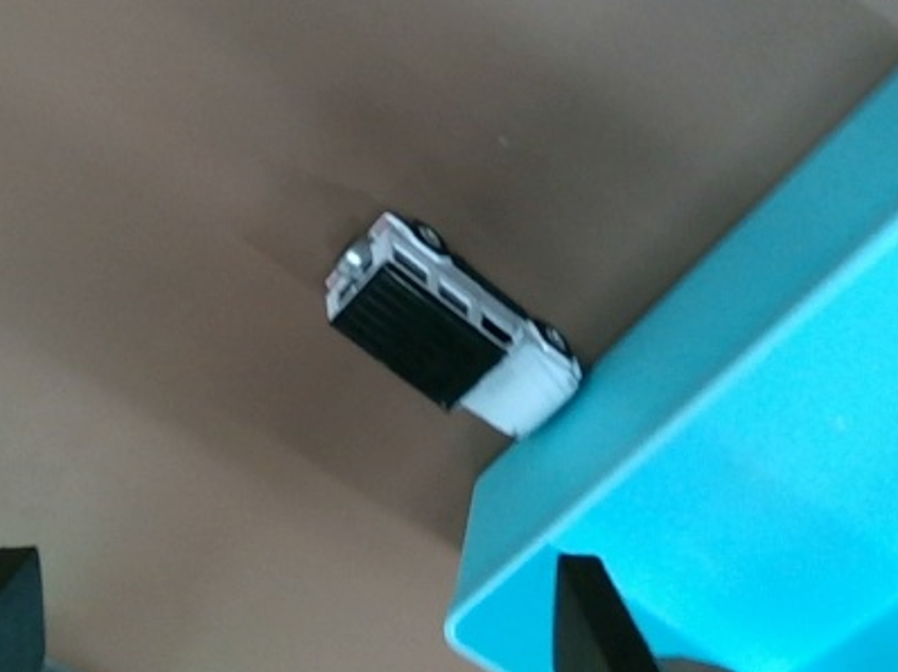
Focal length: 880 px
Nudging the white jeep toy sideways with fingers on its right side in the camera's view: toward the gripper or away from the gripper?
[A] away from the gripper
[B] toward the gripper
[B] toward the gripper
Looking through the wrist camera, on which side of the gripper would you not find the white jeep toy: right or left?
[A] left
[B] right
[A] left
